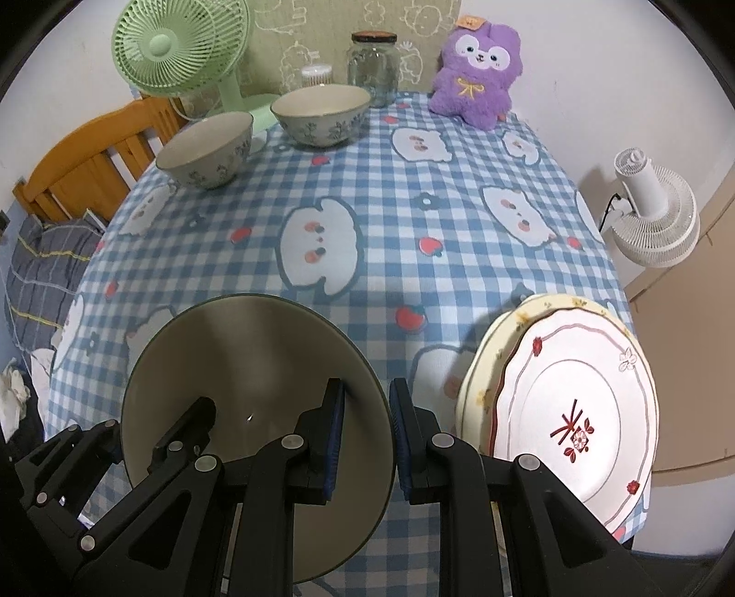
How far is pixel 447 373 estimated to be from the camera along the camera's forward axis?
20.2 centimetres

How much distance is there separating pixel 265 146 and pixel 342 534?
43.0cm

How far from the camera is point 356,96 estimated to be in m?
0.29

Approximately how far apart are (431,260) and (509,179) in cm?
19.6

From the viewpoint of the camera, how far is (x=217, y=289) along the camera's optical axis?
23.1 centimetres

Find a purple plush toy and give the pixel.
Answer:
(475,69)

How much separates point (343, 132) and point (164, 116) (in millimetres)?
463

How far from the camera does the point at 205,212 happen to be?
0.28 metres

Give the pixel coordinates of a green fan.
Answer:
(183, 50)

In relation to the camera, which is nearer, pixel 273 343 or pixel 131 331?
pixel 273 343

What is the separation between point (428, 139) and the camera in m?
0.34

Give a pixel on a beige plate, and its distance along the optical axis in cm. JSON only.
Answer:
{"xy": [243, 367], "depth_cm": 14.2}

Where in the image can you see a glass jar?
(373, 66)

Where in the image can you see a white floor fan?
[652, 211]

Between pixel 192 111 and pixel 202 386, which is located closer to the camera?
pixel 202 386

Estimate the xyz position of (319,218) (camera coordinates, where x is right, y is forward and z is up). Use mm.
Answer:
(-46, 267, 96)

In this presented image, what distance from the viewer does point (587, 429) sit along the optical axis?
15.3 cm

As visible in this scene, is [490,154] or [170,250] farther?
[490,154]

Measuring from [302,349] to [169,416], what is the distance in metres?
0.08

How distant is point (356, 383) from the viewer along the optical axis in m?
0.11

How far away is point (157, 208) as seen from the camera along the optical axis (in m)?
0.28

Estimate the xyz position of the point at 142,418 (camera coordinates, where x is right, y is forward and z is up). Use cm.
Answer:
(-11.0, 10.0, -5.1)
